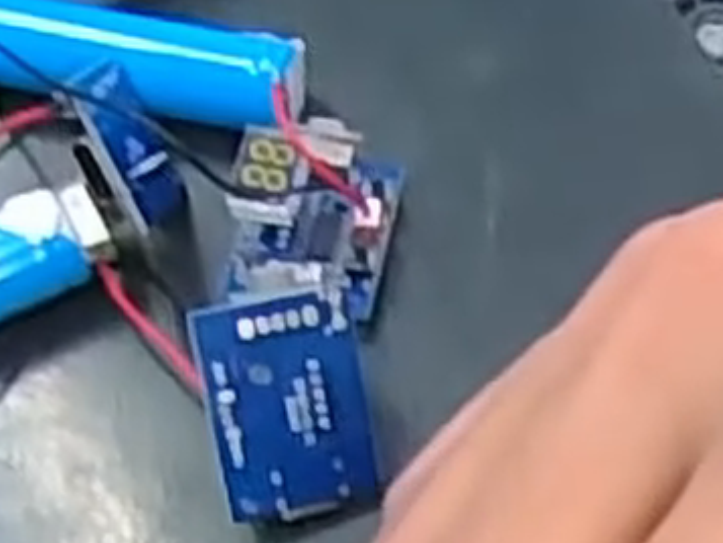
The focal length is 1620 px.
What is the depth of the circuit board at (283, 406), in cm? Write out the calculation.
Edge pixels: (262, 295), (314, 521)
Actual size ≈ 3.1 cm
Apparent size = √((314 − 262)² + (521 − 295)²) = 232 px
Depth = focal length × actual size / apparent size = 1620 × 3.1 / 232 = 21.6 cm
